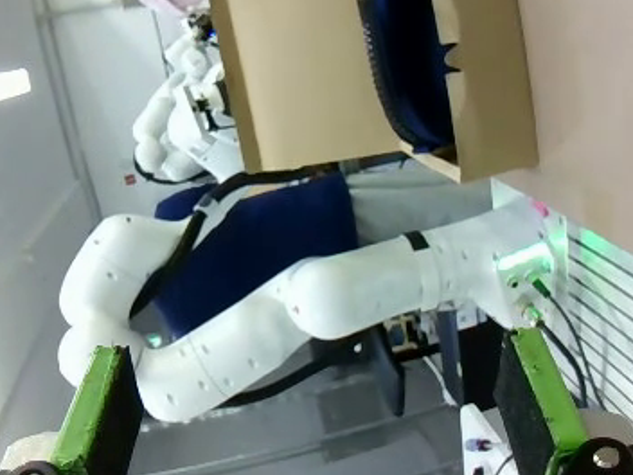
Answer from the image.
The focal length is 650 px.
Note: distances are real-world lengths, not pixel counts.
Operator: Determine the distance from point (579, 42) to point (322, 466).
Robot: about 387 centimeters
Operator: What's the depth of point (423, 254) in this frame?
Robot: about 92 centimeters
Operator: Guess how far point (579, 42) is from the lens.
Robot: about 49 centimeters
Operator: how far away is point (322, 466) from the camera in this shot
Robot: about 400 centimeters
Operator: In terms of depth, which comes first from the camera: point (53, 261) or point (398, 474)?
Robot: point (398, 474)
